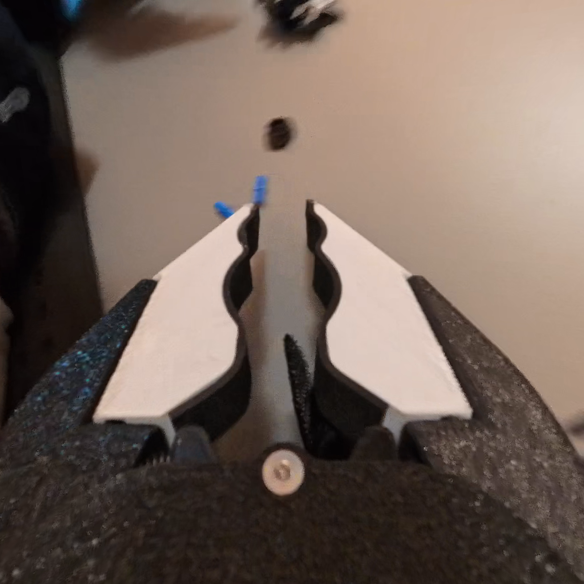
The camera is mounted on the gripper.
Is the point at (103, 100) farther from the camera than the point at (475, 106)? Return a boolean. true
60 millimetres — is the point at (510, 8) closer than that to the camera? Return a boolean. false
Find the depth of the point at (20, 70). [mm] Roughly 192 millimetres.
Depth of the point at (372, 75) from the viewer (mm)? 162 millimetres, roughly.
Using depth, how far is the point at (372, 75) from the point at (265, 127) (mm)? It comes to 61 millimetres.
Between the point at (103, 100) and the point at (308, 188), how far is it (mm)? Straight line: 189 millimetres.
